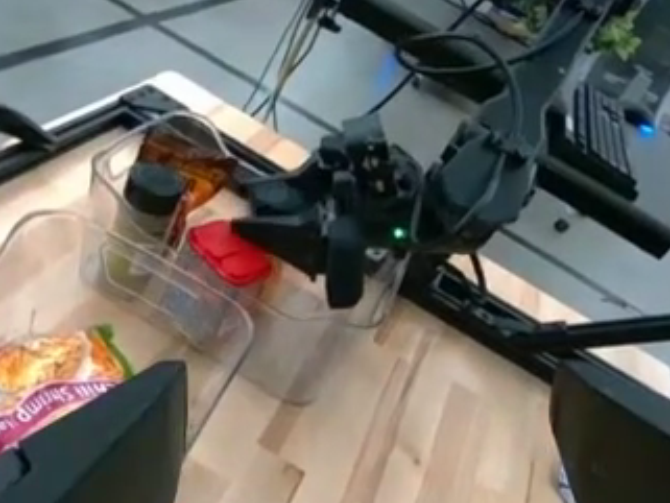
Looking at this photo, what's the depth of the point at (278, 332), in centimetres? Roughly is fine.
About 61 cm
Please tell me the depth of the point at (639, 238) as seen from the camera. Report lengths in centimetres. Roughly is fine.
About 112 cm
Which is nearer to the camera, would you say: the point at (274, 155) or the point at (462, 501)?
The point at (462, 501)
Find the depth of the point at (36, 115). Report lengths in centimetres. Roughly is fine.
About 229 cm
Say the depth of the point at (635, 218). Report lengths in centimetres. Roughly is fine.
About 110 cm
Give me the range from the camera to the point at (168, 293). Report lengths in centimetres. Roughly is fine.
About 54 cm
